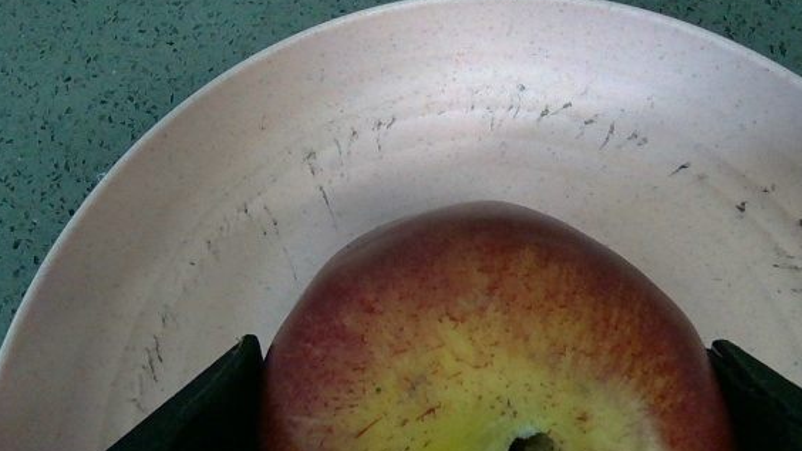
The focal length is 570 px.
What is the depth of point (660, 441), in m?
0.069
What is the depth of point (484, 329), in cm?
7.1
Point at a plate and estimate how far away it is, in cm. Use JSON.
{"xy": [617, 118], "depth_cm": 15.7}
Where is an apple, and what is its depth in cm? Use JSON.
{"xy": [491, 399], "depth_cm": 6.8}
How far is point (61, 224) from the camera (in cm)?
17.0
